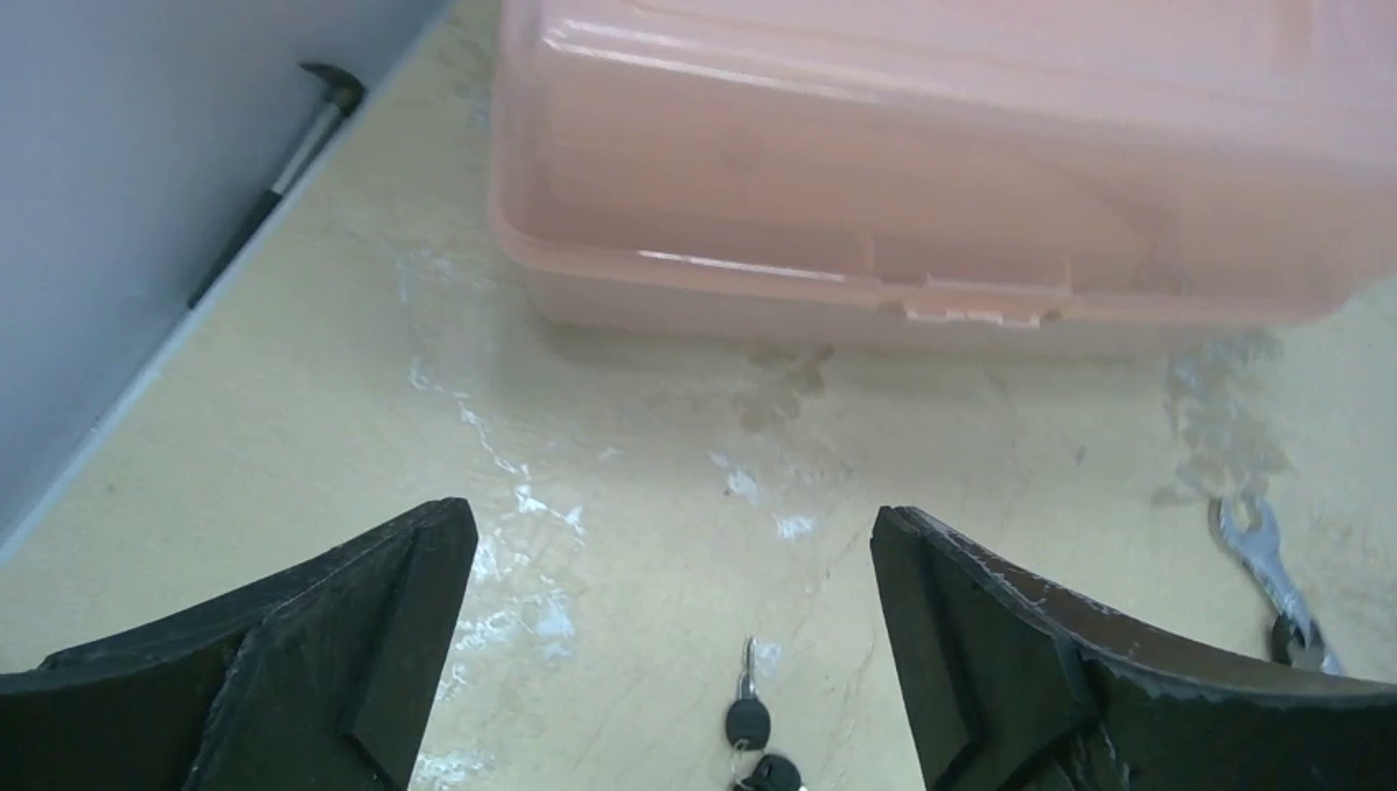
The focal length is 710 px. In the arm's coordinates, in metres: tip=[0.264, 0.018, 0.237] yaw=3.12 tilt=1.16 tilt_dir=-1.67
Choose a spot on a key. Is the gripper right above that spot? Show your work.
Key: pixel (748, 717)
Spot straight below the gripper: (611, 584)
Gap right in the image ≈ 0.071 m
Gap up in the image ≈ -0.064 m
Image right, in the arm's axes = (cos(yaw), sin(yaw)) = (cos(3.12), sin(3.12)) = (-1.000, 0.022)
Image up, in the arm's axes = (-sin(yaw), cos(yaw)) = (-0.022, -1.000)
Move = gap right · image right + gap up · image up = 0.071 · (-1.000, 0.022) + (-0.064) · (-0.022, -1.000) = (-0.070, 0.066) m
New position = tip + move = (0.264, 0.018) + (-0.070, 0.066) = (0.194, 0.084) m
Length of the move = √((-0.070)² + 0.066²) = 0.096 m
Lined up (within 0.02 m)? 0.096 ≥ 0.02, so no
